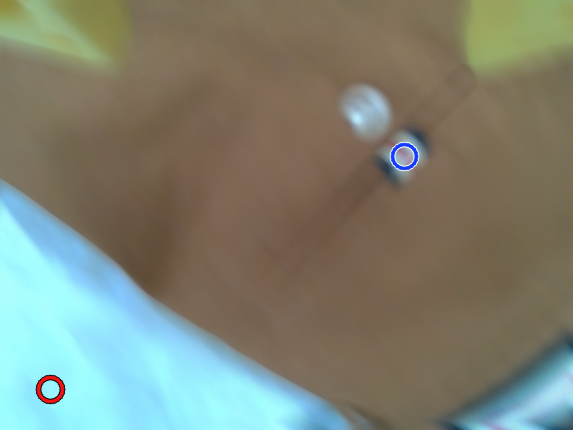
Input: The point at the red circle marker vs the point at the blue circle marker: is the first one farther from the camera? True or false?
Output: True.
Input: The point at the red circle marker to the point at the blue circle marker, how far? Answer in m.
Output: 0.23 meters.
